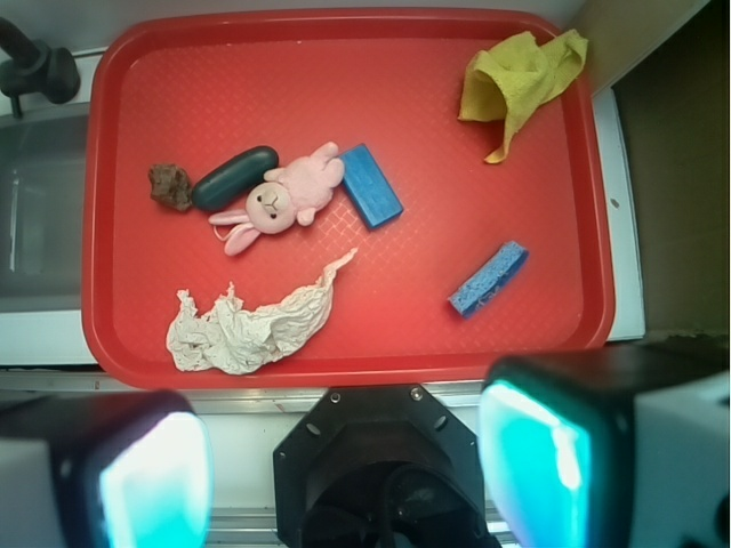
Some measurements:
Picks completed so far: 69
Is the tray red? Yes, the tray is red.
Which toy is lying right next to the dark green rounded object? the pink plush bunny
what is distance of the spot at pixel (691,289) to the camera 0.254m
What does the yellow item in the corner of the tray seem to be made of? soft cloth
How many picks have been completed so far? 69 picks have been completed so far.
